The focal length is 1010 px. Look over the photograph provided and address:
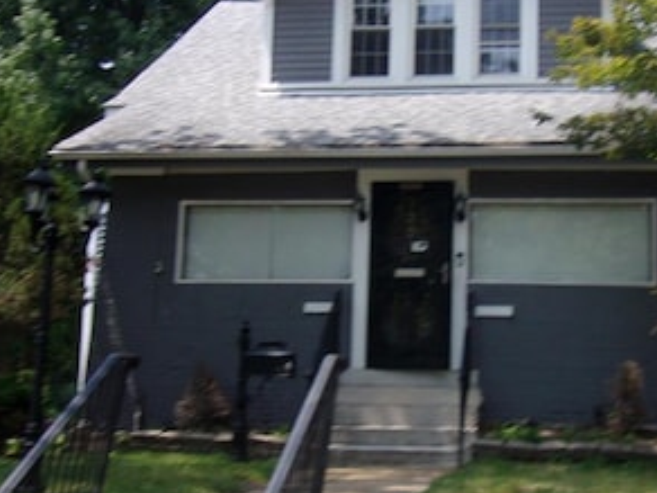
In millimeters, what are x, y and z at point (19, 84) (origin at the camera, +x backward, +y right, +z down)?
(-21741, -6498, -3423)

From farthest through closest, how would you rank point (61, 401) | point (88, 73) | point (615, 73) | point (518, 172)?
point (88, 73) → point (61, 401) → point (518, 172) → point (615, 73)

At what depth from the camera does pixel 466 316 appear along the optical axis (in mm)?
10252

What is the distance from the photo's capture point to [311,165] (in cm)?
1094

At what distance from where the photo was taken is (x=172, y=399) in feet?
36.0

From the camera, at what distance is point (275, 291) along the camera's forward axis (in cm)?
1105

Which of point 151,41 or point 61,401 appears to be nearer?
point 61,401

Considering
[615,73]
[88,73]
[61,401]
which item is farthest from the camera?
[88,73]

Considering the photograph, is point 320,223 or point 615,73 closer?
point 615,73

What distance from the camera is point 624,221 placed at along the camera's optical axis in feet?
34.0

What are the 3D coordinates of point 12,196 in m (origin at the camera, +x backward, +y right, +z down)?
(-15.11, -4.61, -0.73)

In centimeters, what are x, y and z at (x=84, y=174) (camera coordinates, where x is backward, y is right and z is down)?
(-1141, -270, -80)

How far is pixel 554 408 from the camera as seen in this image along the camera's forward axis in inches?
400

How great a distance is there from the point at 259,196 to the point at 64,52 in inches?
538

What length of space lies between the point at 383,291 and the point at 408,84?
2.57 metres

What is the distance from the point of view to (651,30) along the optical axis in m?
8.95

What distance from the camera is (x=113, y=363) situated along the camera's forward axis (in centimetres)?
553

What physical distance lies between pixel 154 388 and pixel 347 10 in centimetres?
494

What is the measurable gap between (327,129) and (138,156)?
2035mm

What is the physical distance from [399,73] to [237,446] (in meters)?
4.98

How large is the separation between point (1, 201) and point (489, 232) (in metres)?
7.78

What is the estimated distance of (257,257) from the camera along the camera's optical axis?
1118cm

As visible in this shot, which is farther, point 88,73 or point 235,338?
point 88,73
